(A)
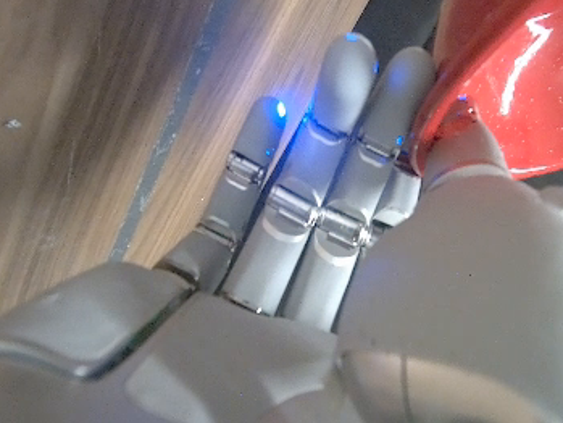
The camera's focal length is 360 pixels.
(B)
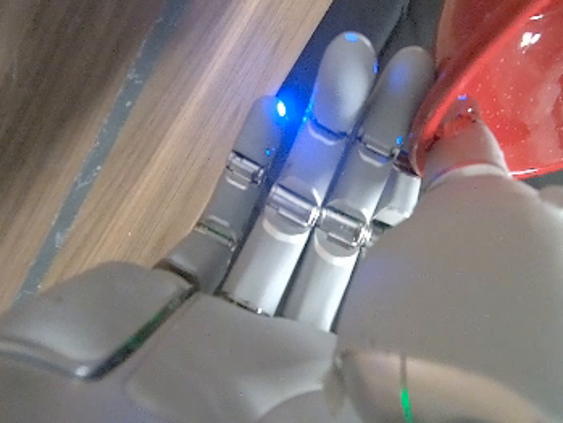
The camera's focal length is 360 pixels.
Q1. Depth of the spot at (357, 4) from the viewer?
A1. About 44.9 cm

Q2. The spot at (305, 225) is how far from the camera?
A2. About 10.8 cm

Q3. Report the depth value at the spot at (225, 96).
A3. About 35.7 cm

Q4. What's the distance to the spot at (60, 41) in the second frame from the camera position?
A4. About 18.1 cm

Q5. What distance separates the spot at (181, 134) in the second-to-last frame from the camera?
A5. About 27.6 cm

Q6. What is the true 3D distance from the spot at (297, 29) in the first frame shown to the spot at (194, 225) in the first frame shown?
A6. About 20.2 cm

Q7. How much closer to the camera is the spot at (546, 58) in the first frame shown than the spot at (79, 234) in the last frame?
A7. 14.9 cm

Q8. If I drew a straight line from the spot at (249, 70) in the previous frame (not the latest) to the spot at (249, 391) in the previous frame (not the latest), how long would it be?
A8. About 27.3 cm

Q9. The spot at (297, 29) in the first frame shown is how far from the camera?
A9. About 32.9 cm

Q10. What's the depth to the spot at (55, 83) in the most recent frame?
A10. About 19.1 cm

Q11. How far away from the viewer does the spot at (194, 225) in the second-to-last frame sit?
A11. About 38.8 cm

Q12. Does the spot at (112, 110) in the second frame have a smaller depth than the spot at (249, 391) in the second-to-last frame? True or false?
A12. False

